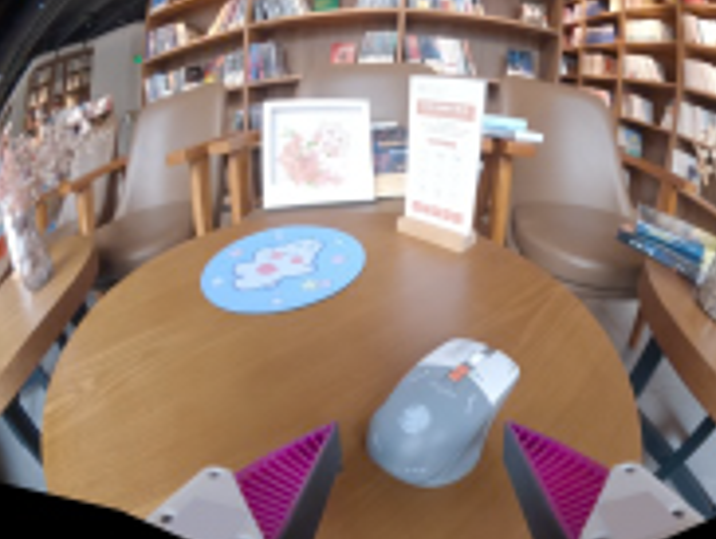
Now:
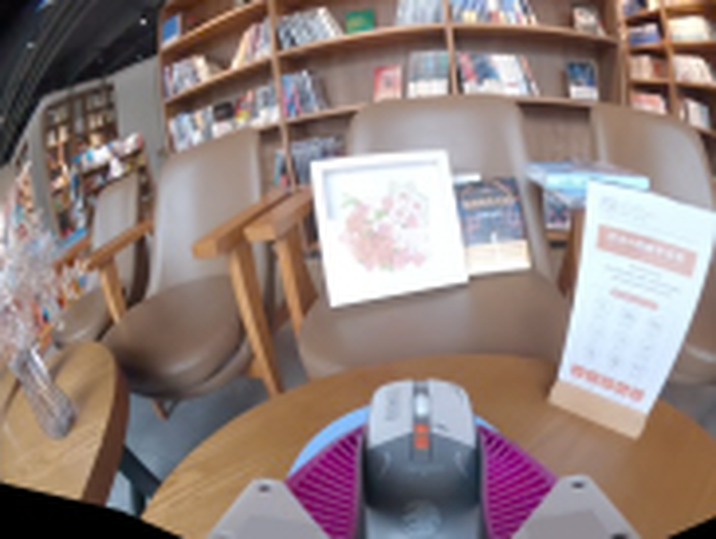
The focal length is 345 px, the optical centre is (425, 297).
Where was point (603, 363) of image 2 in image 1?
[431, 195]
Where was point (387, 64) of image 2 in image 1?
[344, 41]
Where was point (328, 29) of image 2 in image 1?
[297, 6]
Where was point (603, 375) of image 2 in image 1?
[433, 206]
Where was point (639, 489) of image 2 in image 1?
[456, 276]
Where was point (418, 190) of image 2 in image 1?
[343, 129]
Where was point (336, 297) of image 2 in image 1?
[268, 201]
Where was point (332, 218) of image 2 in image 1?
[273, 144]
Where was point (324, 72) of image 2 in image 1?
[288, 44]
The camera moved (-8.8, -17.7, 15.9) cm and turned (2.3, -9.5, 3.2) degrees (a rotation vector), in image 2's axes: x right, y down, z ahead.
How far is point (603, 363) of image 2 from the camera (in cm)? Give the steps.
Same point in image 1: (431, 195)
Lens distortion: too large to triangulate
Depth ≈ 27.7 cm
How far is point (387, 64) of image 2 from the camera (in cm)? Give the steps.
Same point in image 1: (344, 41)
Lens distortion: too large to triangulate
Depth ≈ 157.2 cm
